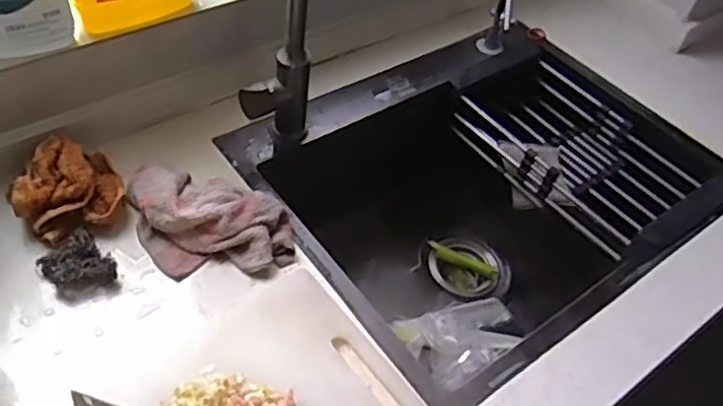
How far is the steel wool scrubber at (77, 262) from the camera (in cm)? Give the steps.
Edges: (70, 232), (115, 286)
True span ≈ 7.5 cm
Span in pixels = √((115 - 70)² + (286 - 232)²) = 70 px
Focal length ≈ 660 px
Depth = focal length · true span / span in pixels = 660 · 7.5 / 70 = 70.7 cm
